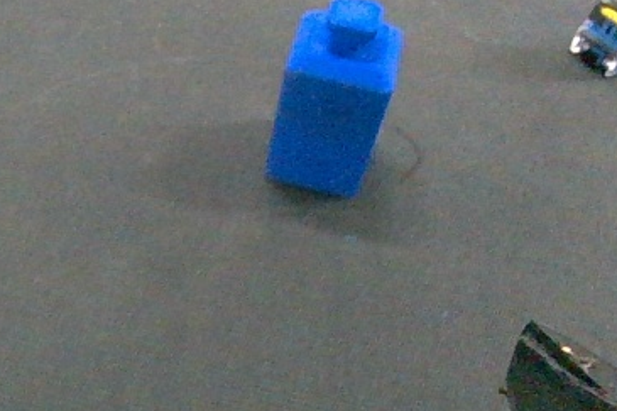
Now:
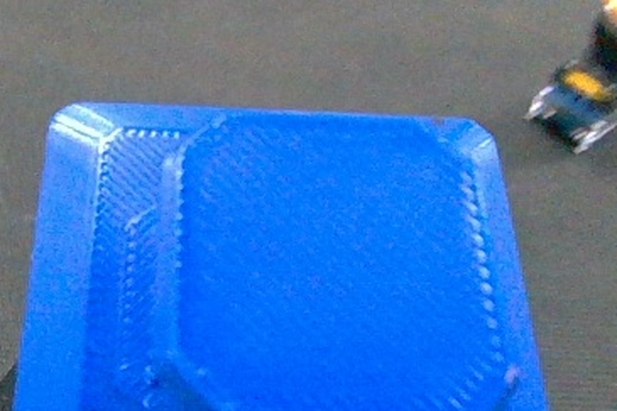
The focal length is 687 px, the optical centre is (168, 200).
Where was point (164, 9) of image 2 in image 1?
out of view
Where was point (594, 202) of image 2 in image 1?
[611, 107]
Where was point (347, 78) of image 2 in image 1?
[427, 9]
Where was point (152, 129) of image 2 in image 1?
moved
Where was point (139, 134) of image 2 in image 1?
moved
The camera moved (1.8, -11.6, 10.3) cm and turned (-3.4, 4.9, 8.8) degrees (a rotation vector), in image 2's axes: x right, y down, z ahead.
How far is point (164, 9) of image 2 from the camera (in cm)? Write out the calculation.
Same point in image 1: out of view, so can't triangulate
Depth by eye ≈ 40.8 cm
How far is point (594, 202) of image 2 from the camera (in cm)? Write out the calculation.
Same point in image 1: (611, 107)
Lens distortion: small
With the camera's turn undone = (611, 107) rotated by (3.4, -4.9, -8.8) degrees = (516, 11)
Shift in y = 11 - 202 = -191 px
Pixels from centre = 11 - 200 = -189 px
Depth = (focal length · move down - pixels from centre · move ahead) / shift = (687 · (-11.6) - (-189) · 10.3) / (-191) = (-7969.2 - (-1946.7)) / (-191) = -6022.5 / (-191) = 31.5 cm
